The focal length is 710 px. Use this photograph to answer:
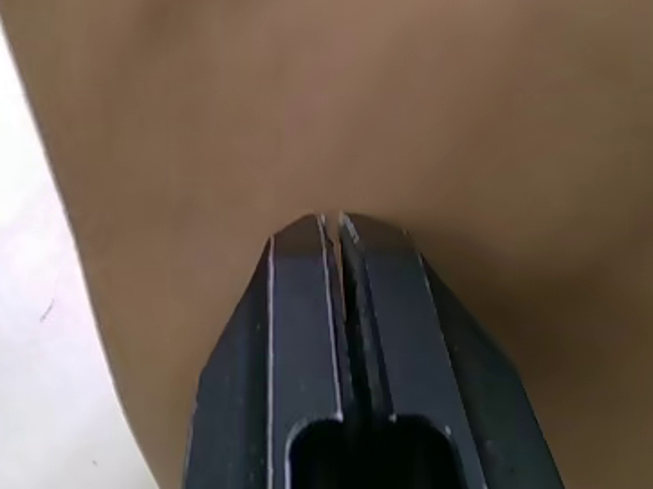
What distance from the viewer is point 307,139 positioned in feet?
0.33

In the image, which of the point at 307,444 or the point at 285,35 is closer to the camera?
the point at 307,444

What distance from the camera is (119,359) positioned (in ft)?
0.41

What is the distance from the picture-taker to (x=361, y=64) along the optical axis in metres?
0.09

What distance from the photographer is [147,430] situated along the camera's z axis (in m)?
0.13

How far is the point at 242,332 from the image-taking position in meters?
0.07

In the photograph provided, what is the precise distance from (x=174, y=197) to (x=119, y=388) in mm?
44

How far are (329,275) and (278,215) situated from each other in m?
0.03

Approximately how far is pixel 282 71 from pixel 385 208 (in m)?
0.02

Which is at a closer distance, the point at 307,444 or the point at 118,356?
the point at 307,444

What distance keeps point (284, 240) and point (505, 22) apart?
0.126 ft

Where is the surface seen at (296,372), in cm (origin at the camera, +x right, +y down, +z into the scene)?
(-0.3, 1.2, 6.8)

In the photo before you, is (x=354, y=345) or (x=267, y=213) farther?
(x=267, y=213)

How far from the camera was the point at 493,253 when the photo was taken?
9.4cm

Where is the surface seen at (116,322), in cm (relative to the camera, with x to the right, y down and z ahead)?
(-3.6, 1.3, 12.2)

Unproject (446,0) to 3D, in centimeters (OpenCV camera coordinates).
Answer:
(1.5, -3.1, 9.0)

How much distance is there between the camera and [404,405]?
2.55 inches

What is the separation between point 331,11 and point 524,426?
5.6 cm

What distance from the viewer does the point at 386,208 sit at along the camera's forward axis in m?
0.10

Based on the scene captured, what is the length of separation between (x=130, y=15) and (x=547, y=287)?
6.7 centimetres

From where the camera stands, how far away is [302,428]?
2.47 inches
